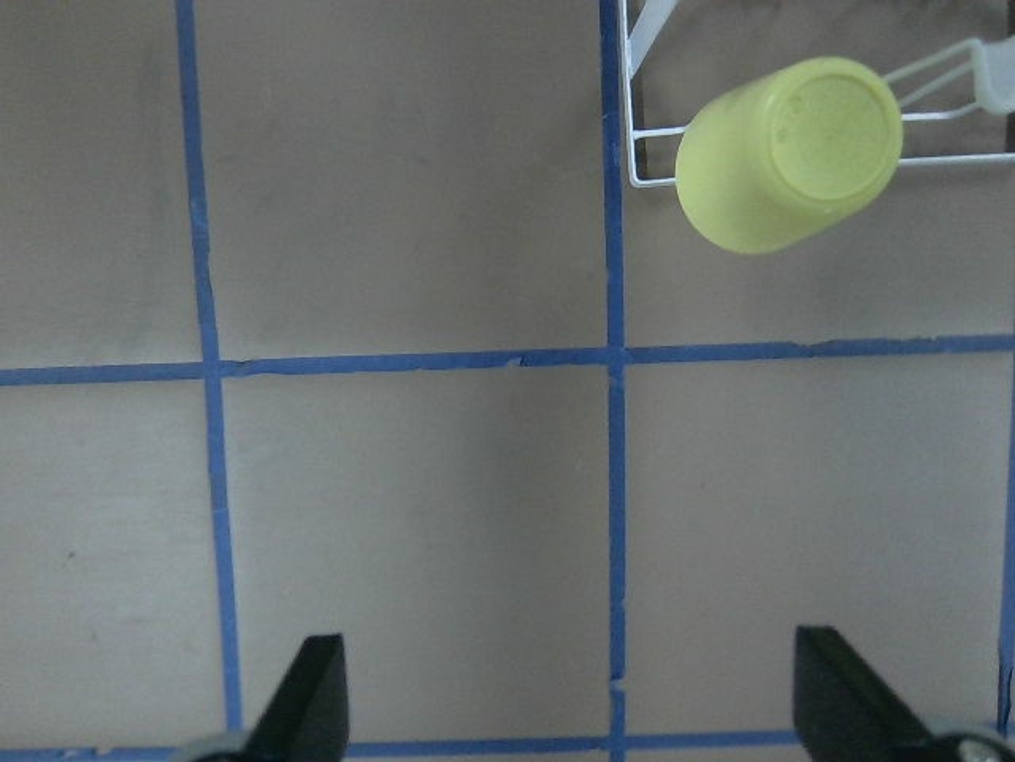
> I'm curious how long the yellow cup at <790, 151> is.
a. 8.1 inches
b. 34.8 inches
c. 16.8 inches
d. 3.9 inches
d
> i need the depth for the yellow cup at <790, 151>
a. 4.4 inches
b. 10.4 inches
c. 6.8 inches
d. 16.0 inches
b
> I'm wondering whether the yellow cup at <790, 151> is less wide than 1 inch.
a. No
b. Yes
a
